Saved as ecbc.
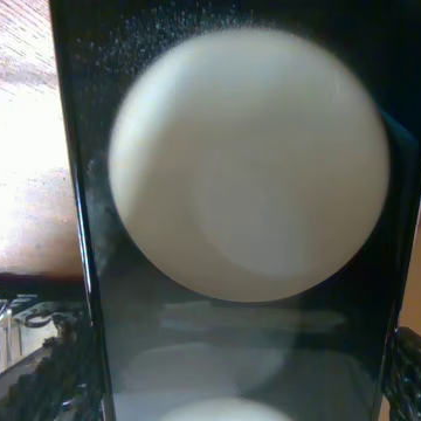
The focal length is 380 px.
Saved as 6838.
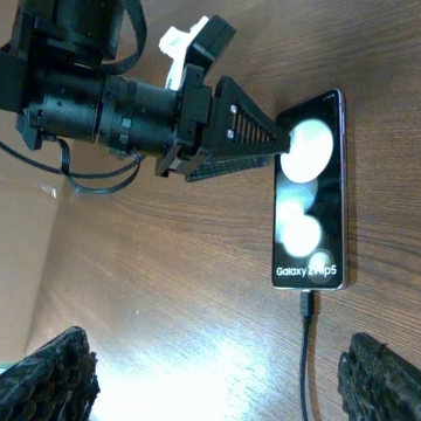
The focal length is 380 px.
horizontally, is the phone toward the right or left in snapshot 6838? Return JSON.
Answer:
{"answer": "right"}
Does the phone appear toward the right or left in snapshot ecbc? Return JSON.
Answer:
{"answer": "right"}
